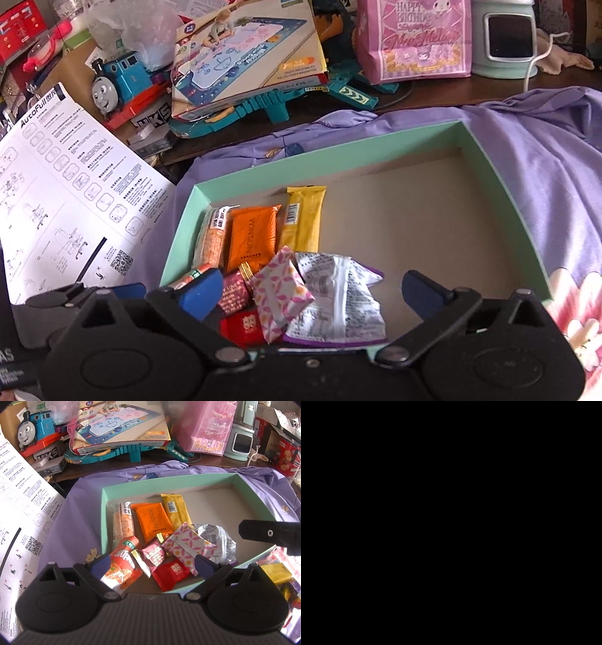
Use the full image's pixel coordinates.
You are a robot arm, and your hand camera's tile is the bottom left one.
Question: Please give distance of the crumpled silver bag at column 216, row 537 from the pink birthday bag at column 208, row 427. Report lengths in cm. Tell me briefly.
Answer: About 40.3 centimetres.

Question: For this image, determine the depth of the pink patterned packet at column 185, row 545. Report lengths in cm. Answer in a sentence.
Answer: The camera is 23.7 centimetres from the pink patterned packet at column 185, row 545.

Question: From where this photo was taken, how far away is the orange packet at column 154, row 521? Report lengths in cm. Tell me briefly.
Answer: Estimated at 27.8 centimetres.

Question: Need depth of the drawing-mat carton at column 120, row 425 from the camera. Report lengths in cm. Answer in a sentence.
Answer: I'd say 36.8 centimetres.

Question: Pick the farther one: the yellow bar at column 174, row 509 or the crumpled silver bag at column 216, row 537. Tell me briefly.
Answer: Farther: the yellow bar

